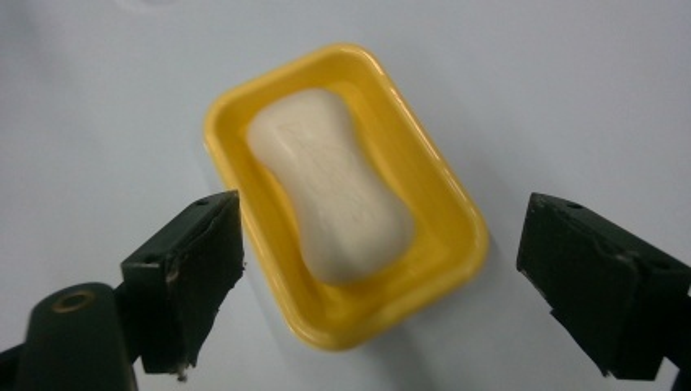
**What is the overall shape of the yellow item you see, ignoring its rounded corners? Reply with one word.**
Rectangle

**What's the distance to the spot at 287,184 from the camera position? Use inches.**
6.2 inches

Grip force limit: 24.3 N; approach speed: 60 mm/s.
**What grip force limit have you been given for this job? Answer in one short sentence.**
The grip force limit is 24.3 N.

**Which one is deeper in the image, the spot at 497,367 or the tabletop near 571,98?**
The tabletop near 571,98

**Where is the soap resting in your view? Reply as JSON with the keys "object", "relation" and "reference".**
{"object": "soap", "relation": "in", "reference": "dish"}

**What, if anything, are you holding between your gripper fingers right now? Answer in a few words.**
Nothing, the gripper is empty.

